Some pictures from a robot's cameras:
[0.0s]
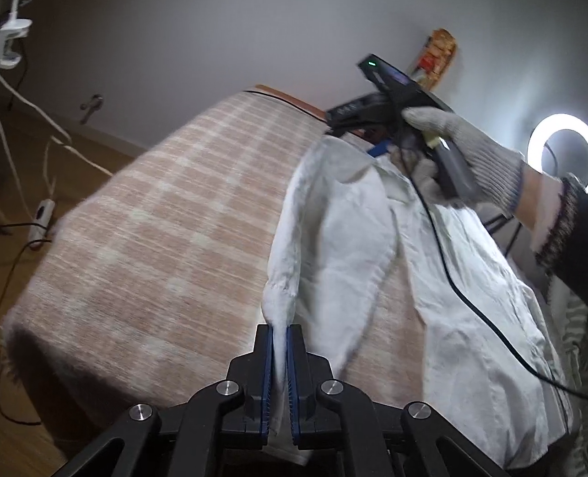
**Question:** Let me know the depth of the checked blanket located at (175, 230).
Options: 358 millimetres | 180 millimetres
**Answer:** 180 millimetres

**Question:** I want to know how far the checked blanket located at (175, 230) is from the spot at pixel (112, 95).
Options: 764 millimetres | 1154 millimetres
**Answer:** 764 millimetres

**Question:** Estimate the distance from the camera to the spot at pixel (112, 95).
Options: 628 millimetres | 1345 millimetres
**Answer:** 628 millimetres

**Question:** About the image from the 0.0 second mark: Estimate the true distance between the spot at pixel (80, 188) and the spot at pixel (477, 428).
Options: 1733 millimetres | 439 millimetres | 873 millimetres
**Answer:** 873 millimetres

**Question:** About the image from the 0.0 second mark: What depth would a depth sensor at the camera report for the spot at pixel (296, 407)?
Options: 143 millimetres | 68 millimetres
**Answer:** 68 millimetres

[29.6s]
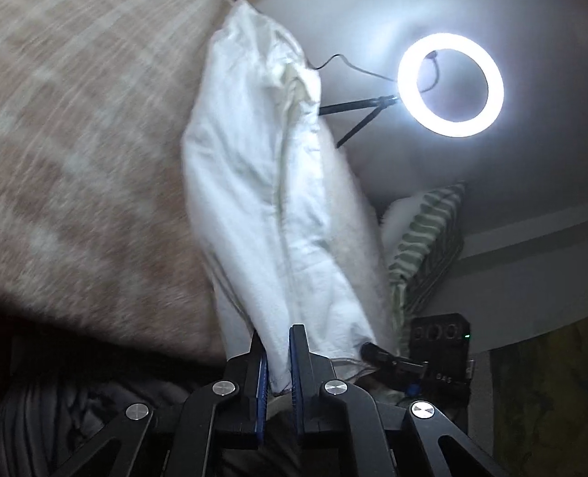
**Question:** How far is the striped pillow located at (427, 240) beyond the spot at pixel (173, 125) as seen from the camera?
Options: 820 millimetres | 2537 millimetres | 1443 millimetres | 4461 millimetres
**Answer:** 820 millimetres

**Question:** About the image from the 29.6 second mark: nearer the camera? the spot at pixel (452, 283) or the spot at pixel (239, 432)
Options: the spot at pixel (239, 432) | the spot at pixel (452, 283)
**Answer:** the spot at pixel (239, 432)

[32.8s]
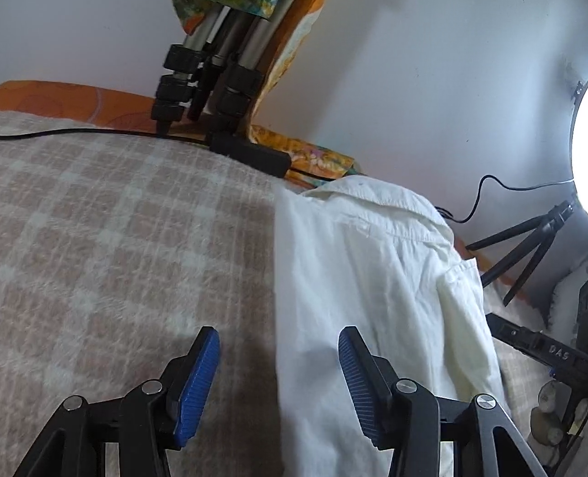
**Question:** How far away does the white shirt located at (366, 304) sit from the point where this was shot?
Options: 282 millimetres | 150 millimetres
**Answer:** 150 millimetres

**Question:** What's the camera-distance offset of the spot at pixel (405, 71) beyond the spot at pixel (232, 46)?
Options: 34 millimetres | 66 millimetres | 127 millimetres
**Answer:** 66 millimetres

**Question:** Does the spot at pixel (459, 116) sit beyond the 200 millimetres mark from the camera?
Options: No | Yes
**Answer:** Yes

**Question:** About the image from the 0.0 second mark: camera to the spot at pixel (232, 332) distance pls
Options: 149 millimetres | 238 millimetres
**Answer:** 149 millimetres

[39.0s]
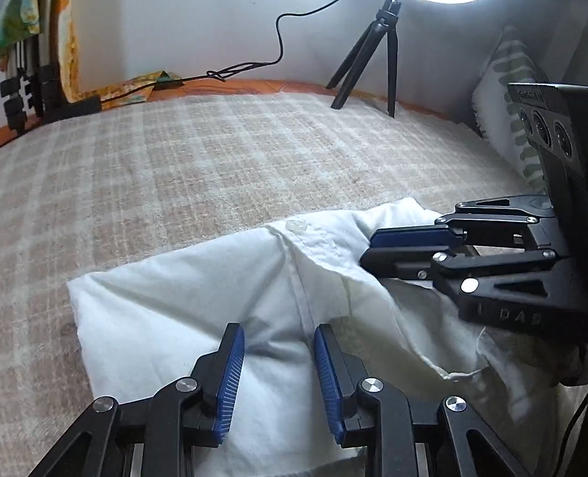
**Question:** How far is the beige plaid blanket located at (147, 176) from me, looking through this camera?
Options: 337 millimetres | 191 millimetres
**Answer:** 191 millimetres

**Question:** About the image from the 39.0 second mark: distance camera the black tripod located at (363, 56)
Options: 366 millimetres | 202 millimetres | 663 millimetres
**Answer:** 366 millimetres

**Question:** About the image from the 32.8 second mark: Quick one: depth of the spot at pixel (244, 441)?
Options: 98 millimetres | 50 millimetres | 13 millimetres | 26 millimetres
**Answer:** 98 millimetres

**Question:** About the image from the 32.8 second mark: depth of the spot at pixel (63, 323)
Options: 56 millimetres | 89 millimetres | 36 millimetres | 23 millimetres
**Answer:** 89 millimetres

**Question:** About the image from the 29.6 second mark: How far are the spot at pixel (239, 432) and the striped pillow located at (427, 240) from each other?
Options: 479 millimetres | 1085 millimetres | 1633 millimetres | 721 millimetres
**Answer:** 1085 millimetres

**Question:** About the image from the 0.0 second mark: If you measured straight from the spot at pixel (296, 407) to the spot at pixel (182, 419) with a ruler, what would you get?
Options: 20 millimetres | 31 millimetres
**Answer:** 31 millimetres

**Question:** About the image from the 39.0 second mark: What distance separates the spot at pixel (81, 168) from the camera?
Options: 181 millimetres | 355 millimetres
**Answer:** 181 millimetres

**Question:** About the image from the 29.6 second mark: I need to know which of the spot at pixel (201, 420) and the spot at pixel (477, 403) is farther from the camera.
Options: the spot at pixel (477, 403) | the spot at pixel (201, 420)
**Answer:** the spot at pixel (477, 403)

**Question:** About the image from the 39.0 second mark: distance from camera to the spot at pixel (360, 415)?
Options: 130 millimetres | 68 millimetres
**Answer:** 68 millimetres

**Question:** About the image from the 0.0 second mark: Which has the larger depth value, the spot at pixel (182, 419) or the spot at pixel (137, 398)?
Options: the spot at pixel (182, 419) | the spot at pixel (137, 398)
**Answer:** the spot at pixel (137, 398)

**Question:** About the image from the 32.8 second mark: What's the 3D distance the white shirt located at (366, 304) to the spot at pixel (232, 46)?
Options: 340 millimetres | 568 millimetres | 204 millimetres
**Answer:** 204 millimetres

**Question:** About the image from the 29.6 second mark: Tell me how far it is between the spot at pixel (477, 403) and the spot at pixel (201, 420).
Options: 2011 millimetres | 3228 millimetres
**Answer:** 2011 millimetres

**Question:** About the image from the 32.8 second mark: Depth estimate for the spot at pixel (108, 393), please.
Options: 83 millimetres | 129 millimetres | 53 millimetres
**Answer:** 83 millimetres

